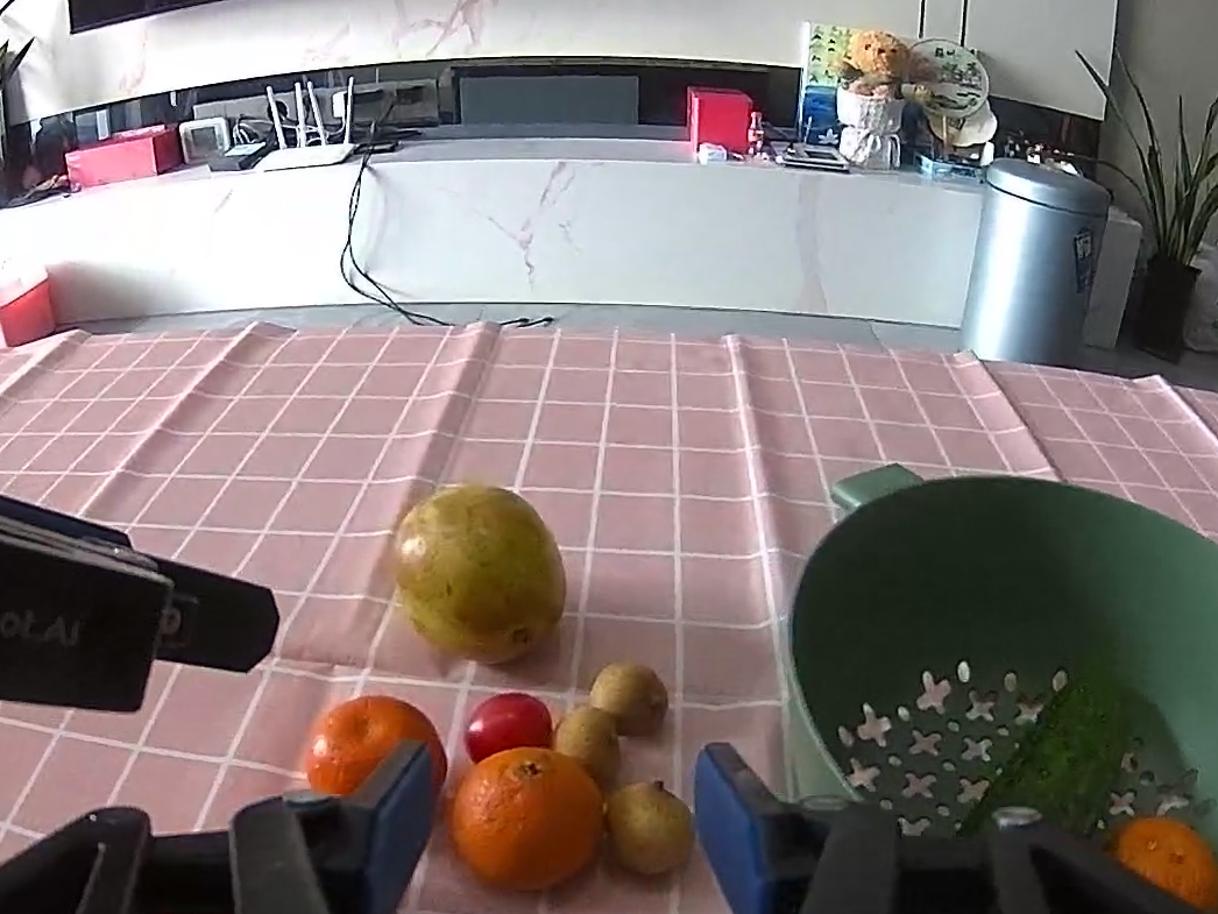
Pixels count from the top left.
Query: Would it be a mistake to describe the cucumber as being to the right of the red tomato located at x=508, y=724 in this photo? Return JSON.
Result: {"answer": "no"}
Query: If a robot misplaced the red tomato located at x=508, y=724 onto the cucumber's location, which direction in the image fixes it, left or right? Return JSON.
Result: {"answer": "left"}
